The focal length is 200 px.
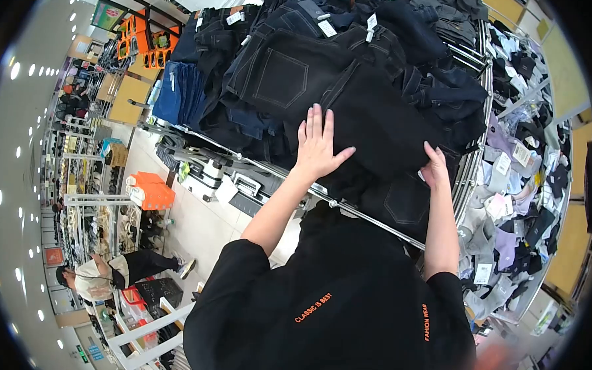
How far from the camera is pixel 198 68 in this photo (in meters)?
0.780

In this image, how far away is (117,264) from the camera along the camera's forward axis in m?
1.186

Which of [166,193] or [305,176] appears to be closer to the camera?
[305,176]

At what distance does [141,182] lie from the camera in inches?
75.27

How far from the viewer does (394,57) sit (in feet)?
1.459

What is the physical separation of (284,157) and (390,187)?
1.303ft

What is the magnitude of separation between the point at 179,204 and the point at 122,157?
2.001 m

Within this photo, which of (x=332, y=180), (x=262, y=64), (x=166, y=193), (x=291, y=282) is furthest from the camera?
(x=166, y=193)

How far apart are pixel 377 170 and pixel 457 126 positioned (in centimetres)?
35.3

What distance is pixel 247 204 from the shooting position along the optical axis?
101.9 centimetres

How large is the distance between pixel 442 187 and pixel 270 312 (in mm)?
483

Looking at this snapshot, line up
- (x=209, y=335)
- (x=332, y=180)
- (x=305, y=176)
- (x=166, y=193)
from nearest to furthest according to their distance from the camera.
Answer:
(x=209, y=335), (x=305, y=176), (x=332, y=180), (x=166, y=193)

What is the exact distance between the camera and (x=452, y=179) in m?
0.525

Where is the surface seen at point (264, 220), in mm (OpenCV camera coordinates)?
(-67, 75, 425)

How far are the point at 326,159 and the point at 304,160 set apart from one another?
5.0 centimetres

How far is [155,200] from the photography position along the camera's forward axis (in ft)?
5.873

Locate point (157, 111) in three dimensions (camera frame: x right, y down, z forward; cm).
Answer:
(-76.2, -41.0, 88.4)

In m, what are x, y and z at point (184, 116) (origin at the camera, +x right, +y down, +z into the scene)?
(-0.570, -0.352, 0.889)

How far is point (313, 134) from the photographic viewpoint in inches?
18.40

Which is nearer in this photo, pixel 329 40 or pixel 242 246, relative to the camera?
pixel 242 246

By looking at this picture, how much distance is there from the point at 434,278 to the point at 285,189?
0.384m

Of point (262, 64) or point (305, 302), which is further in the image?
point (262, 64)

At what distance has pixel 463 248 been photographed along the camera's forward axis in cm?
51.0
